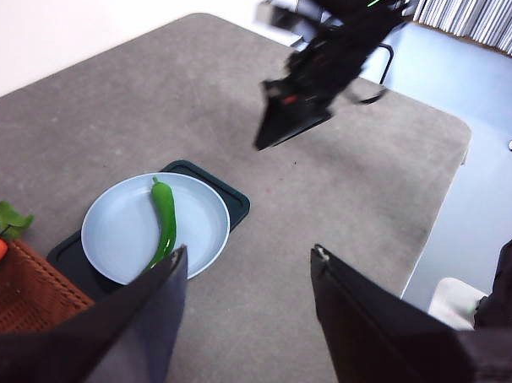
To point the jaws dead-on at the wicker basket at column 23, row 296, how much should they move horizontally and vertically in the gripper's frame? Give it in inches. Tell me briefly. Go 10.8 inches to the left and 8.7 inches down.
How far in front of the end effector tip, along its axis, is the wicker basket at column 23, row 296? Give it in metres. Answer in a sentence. Only counting the approach direction, the wicker basket at column 23, row 296 is forward of the fingertip plane by 0.272 metres.
